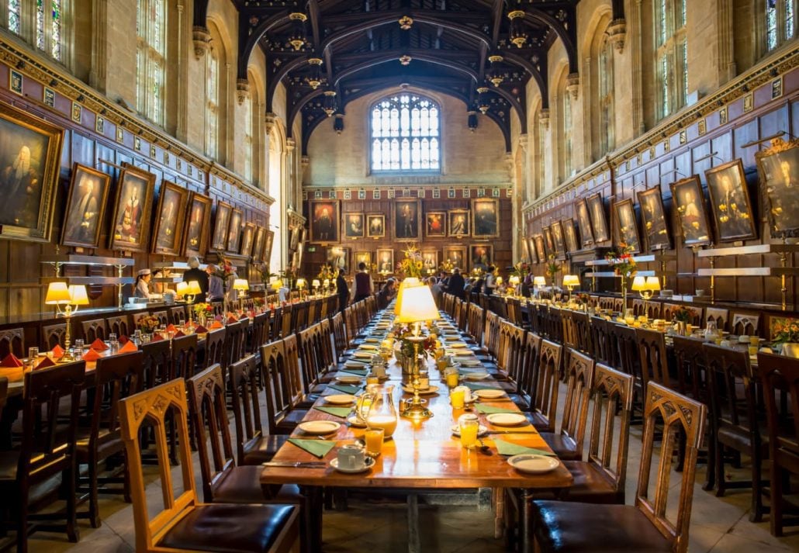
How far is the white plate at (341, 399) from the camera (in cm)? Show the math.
Edges: (322, 398), (355, 398)
True size: about 18.4 cm
Size in pixels = 355 - 322 = 33 px
Focal length: about 540 px
Distance = focal length * true size / size in pixels = 540 * 18.4 / 33 = 301.1 cm
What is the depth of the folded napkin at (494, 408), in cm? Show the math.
Edges: (474, 407), (519, 412)
True size: about 23.5 cm
Size in pixels = sqrt((519 - 474)^2 + (412 - 407)^2) = 45 px
Distance = focal length * true size / size in pixels = 540 * 23.5 / 45 = 282.0 cm
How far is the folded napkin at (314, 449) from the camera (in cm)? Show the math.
Edges: (287, 440), (334, 445)
True size: about 19.8 cm
Size in pixels = sqrt((334 - 287)^2 + (445 - 440)^2) = 47 px
Distance = focal length * true size / size in pixels = 540 * 19.8 / 47 = 227.5 cm
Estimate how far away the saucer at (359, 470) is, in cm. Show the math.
Edges: (329, 466), (375, 463)
True size: about 16.7 cm
Size in pixels = sqrt((375 - 329)^2 + (466 - 463)^2) = 46 px
Distance = focal length * true size / size in pixels = 540 * 16.7 / 46 = 196.0 cm
